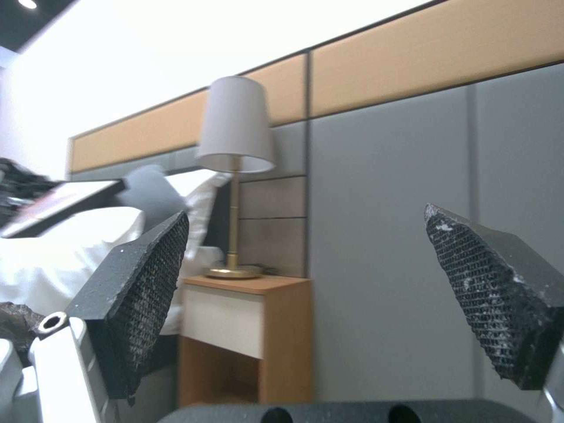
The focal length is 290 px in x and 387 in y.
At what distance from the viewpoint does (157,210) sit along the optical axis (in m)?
0.948

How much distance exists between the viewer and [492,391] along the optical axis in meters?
0.672

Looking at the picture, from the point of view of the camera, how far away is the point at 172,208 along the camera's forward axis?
985mm

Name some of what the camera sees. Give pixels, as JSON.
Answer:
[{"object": "nightstand", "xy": [247, 334]}]

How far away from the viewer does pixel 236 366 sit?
1.104 meters

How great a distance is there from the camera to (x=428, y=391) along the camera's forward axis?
75.3 cm
